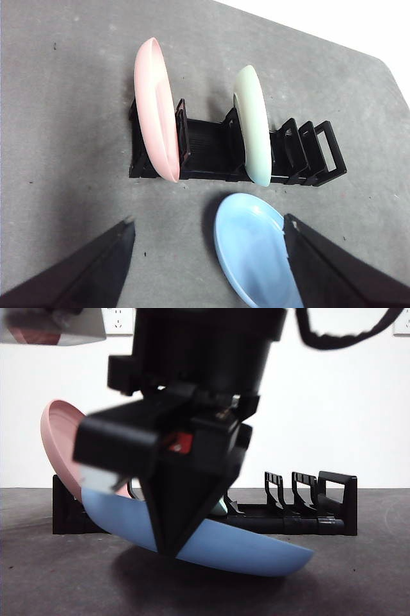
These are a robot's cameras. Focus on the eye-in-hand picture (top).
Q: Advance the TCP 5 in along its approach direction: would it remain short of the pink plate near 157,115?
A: Yes.
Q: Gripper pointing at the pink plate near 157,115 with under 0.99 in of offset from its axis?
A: No.
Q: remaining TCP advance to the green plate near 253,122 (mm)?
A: It's 275 mm.
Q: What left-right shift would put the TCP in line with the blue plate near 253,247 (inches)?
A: My estimate is 2.8 in right.
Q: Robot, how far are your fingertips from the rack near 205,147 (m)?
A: Distance is 0.409 m.
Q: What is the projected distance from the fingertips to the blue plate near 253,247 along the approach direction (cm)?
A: Roughly 29.7 cm.
